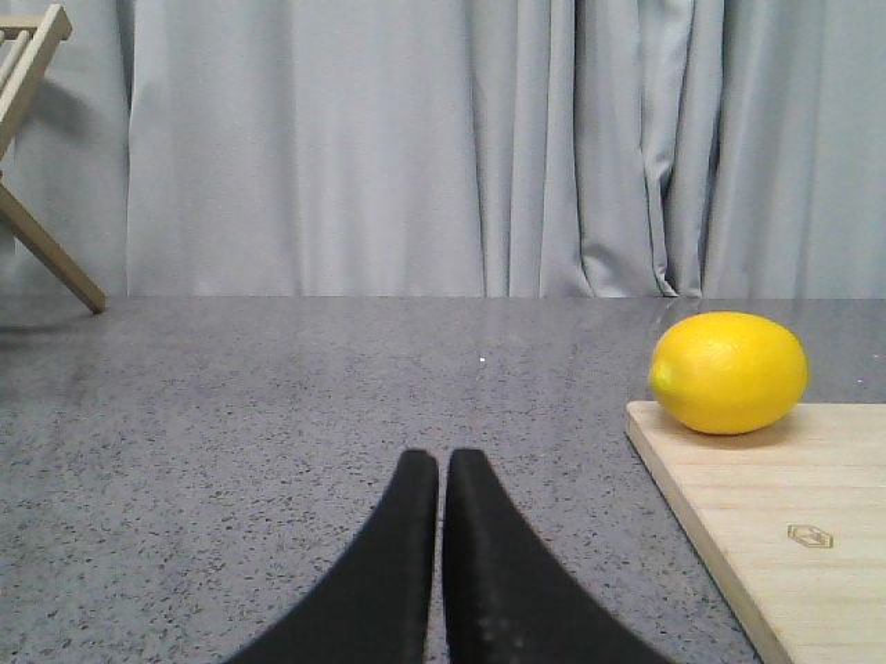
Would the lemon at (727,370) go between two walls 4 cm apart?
No
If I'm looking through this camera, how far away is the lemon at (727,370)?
0.341 m
